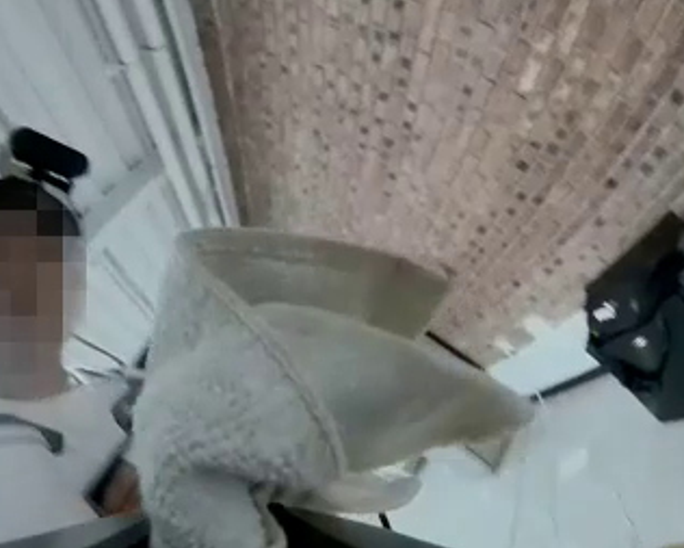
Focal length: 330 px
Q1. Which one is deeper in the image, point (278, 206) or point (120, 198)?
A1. Point (278, 206).

